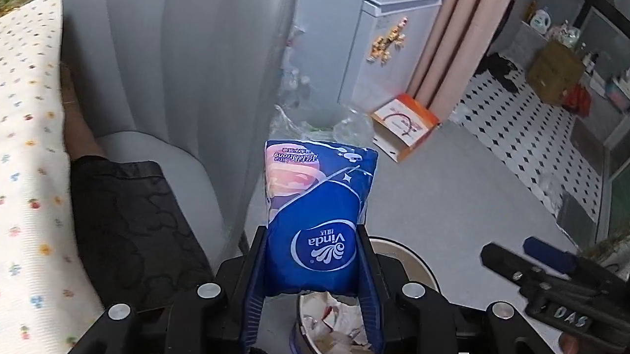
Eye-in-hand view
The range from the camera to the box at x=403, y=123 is 1159 millimeters.
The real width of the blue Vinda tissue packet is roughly 36 millimeters.
